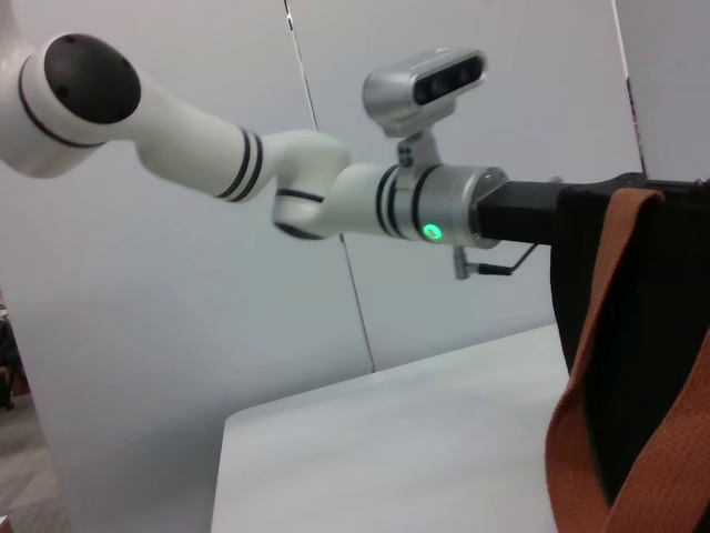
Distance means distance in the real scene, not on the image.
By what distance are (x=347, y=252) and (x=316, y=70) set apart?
0.728 feet

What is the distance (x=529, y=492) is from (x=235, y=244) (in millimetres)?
475

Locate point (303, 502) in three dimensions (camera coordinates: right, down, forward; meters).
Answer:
(-0.046, 0.181, 0.522)

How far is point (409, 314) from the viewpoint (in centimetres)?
85.1

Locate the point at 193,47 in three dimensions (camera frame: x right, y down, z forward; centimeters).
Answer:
(-19.6, -25.6, 78.4)

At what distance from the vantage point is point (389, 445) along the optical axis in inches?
23.34

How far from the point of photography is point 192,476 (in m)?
0.826

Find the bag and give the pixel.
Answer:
[667, 310]

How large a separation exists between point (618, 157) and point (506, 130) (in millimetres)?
154

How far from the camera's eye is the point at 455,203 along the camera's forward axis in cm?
45.9

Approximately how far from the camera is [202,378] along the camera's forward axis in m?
0.819

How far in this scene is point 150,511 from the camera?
2.695 ft

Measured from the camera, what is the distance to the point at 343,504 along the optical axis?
1.657 ft

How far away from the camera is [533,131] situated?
855mm

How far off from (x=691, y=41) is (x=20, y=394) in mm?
3431

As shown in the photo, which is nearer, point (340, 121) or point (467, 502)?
point (467, 502)

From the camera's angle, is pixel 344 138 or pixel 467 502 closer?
pixel 467 502
